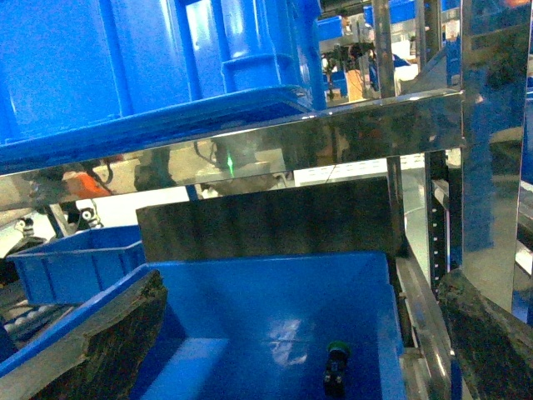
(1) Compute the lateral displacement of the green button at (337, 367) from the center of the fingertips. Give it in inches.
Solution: 3.2in to the right
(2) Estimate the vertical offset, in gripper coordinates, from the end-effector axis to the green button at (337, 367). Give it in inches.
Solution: 14.7in down
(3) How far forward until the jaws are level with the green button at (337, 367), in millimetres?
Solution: 228mm
